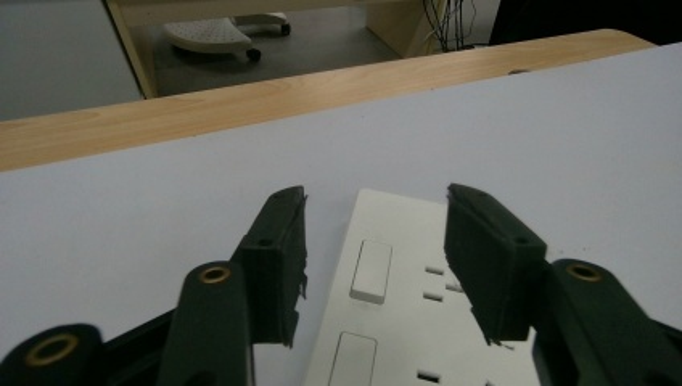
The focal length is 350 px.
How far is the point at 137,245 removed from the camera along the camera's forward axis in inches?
7.05

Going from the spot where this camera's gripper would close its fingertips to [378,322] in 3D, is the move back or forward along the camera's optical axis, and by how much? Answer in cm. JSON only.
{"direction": "forward", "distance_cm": 2.1}

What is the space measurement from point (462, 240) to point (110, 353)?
8.1cm

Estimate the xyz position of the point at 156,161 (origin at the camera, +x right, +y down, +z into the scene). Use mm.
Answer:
(-118, -20, 224)

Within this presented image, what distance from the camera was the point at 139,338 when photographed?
0.211 ft

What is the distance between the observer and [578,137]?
26.9 centimetres

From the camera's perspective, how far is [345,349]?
0.126 m

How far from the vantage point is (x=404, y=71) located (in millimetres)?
369

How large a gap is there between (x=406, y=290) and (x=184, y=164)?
16.1cm

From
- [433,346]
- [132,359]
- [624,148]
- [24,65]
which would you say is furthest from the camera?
[24,65]

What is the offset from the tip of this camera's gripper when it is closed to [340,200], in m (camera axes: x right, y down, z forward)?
(-0.010, -0.002, 0.097)

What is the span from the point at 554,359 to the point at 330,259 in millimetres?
125

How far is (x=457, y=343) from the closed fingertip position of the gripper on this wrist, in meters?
0.063

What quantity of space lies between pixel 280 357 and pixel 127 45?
4.144ft

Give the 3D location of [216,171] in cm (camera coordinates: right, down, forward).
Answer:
(-7.8, -1.3, 22.1)

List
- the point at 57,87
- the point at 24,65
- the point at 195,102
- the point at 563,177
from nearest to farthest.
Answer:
the point at 563,177 → the point at 195,102 → the point at 24,65 → the point at 57,87

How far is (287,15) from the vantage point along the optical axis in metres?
2.048

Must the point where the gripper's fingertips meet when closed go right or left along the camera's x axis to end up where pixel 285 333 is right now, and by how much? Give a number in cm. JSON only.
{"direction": "left", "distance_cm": 2.3}

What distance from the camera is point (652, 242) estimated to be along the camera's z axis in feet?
0.657

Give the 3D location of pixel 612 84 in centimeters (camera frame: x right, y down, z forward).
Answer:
(26.4, -10.5, 33.4)

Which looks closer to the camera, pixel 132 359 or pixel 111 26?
pixel 132 359

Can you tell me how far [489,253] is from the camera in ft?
0.255

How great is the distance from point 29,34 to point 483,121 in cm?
125.5

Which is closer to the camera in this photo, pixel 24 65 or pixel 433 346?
pixel 433 346

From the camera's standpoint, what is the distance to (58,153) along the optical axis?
0.252m

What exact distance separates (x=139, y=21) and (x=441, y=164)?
120.5 centimetres

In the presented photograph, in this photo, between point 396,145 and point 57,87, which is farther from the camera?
point 57,87
